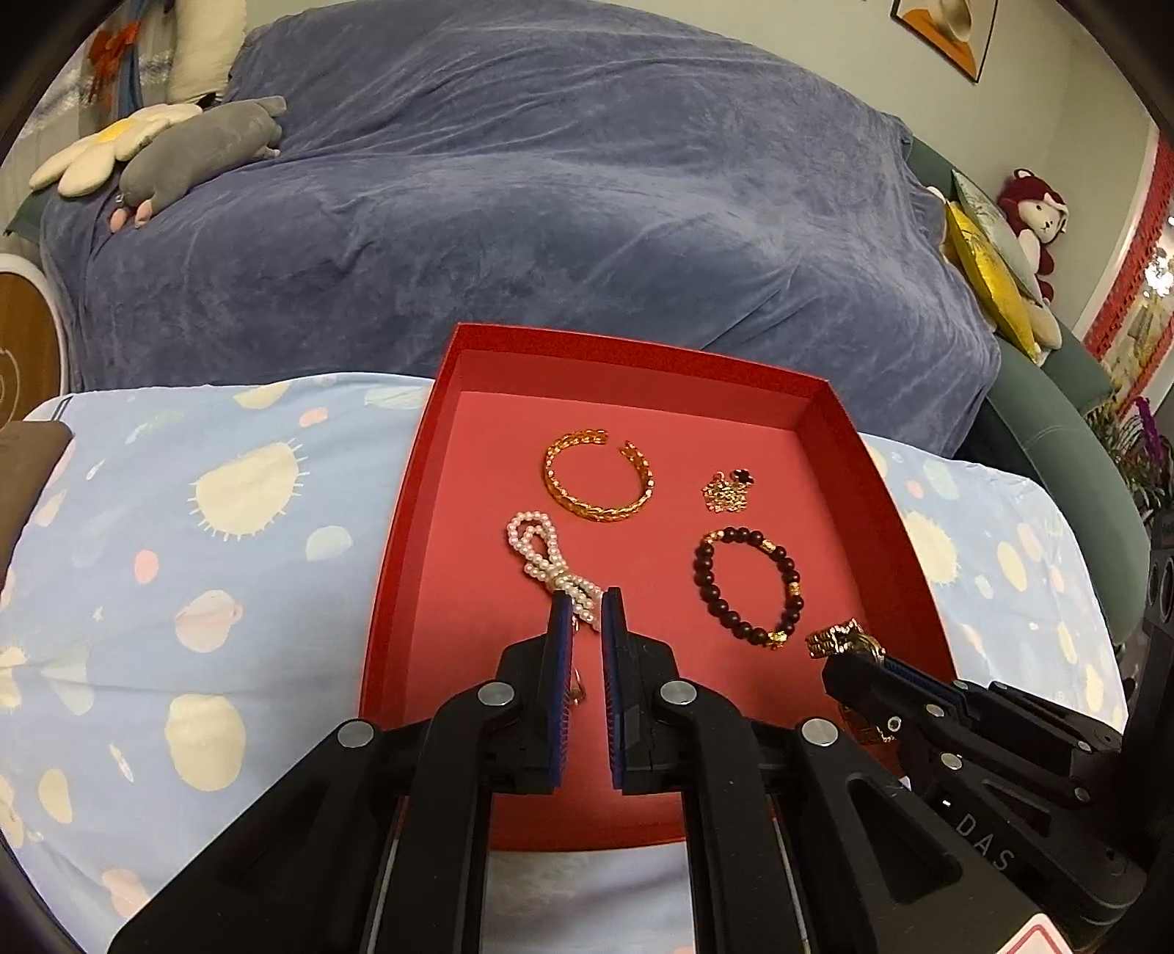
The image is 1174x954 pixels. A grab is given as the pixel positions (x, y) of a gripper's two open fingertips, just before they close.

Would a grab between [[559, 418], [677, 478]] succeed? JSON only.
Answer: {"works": false, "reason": "slips"}

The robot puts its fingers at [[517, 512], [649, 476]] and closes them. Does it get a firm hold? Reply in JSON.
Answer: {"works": false, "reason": "blocked"}

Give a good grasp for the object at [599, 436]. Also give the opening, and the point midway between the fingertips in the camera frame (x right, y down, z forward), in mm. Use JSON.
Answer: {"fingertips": [[526, 454], [668, 499]], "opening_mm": 80, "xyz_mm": [4, -9, 242]}

